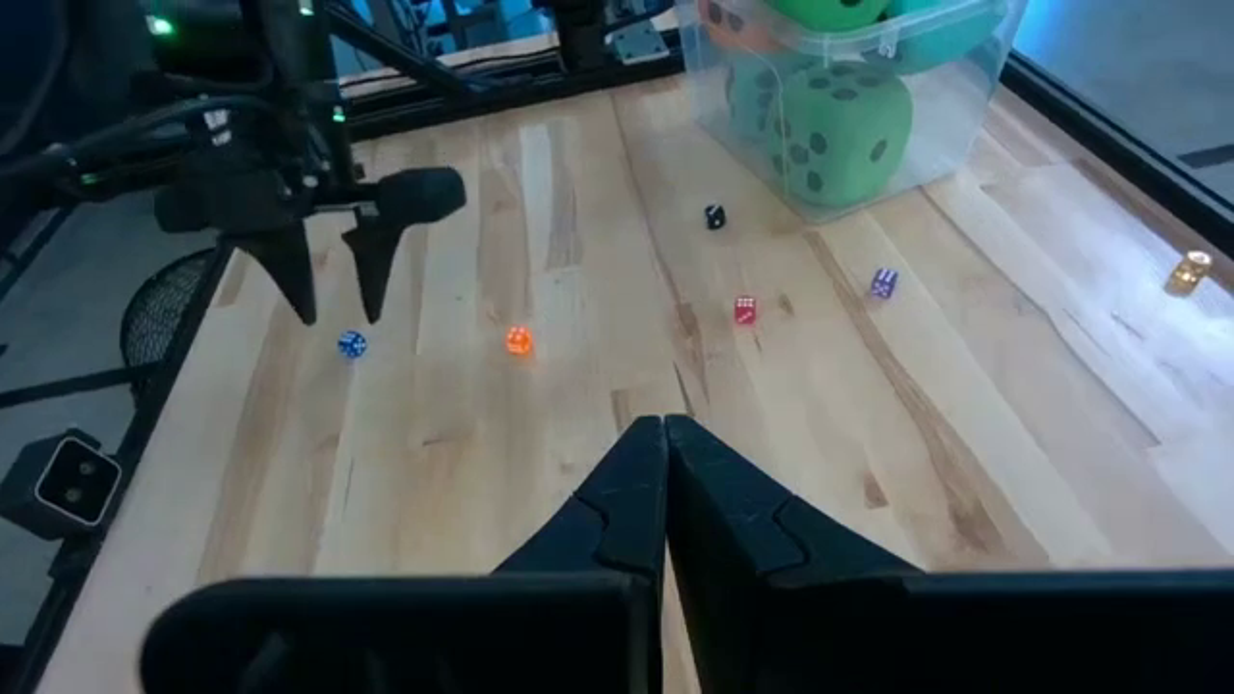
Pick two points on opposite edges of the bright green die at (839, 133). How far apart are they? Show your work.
Real size ≈ 9.7 cm
Edges: (772, 124), (907, 143)
Size in pixels = √((907 - 772)² + (143 - 124)²) = 136 px
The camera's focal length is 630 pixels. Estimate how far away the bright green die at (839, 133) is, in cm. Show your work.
Distance = focal length · real size / size in pixels = 630 · 9.7 / 136 = 44.9 cm
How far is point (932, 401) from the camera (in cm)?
35.8
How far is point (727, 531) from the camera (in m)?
0.069
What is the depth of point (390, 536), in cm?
35.2
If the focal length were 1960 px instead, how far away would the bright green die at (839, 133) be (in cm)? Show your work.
Distance = focal length · real size / size in pixels = 1960 · 9.7 / 136 = 139.8 cm
